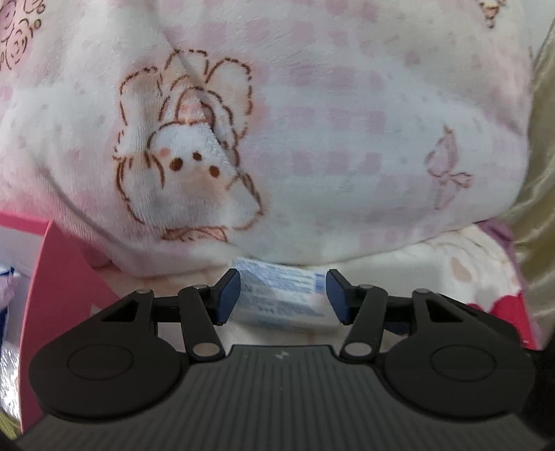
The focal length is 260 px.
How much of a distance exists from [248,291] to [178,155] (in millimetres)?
96

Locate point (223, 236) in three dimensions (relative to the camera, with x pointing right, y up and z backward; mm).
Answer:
(-37, -15, -169)

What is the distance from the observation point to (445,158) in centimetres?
18.2

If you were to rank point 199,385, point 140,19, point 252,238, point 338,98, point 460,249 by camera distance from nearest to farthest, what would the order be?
1. point 199,385
2. point 140,19
3. point 338,98
4. point 252,238
5. point 460,249

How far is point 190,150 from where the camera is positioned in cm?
13.4

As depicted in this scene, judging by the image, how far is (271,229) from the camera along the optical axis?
174mm

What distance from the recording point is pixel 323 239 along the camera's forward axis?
195mm

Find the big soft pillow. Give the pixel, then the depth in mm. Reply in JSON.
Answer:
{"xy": [312, 138], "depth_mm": 158}

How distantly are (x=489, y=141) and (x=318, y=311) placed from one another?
0.761ft

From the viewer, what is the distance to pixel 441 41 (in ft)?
0.472

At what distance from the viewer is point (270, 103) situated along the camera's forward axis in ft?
0.477

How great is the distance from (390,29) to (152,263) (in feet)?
0.781

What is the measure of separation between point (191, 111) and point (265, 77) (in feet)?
0.160

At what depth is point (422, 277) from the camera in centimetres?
22.1

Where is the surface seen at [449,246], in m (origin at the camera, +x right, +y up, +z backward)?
(0.195, -0.037, -0.250)

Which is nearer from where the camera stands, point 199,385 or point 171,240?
point 199,385

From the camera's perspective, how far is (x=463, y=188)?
0.663ft

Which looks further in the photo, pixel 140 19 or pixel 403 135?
pixel 403 135
